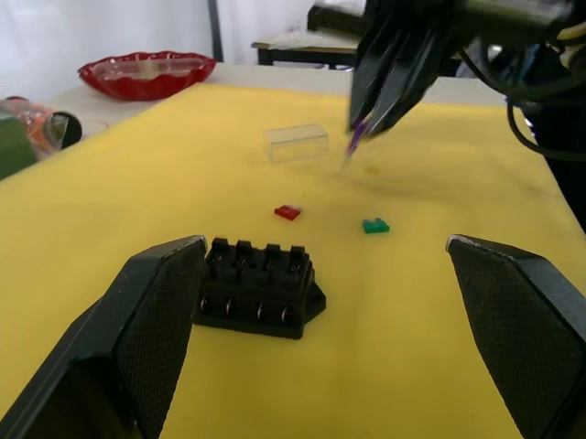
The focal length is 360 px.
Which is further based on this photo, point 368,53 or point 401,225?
point 401,225

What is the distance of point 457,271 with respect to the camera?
9.6 centimetres

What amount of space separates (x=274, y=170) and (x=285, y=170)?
0.011 metres

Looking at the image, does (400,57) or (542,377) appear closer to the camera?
(542,377)

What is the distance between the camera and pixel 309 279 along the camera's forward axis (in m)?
0.207

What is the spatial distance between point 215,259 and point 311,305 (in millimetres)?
61

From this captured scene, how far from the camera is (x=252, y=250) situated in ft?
0.706

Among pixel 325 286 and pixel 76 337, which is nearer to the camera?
pixel 76 337

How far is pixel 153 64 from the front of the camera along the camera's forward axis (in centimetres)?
66.4

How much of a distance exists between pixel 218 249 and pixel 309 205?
0.111m

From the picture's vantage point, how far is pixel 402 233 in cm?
26.7

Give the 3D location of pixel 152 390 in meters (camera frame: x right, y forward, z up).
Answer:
(-0.026, 0.066, -0.032)

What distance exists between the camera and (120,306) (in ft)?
0.207

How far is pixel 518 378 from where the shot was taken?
0.071 m

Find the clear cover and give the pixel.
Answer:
[295,143]

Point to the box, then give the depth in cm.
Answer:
(258,288), 19.6 cm

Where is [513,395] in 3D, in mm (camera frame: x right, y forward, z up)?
(45, 72, -36)

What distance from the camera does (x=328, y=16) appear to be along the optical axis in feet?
0.646

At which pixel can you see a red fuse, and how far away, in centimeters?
(288, 213), 28.9 centimeters

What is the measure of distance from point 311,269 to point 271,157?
0.186m
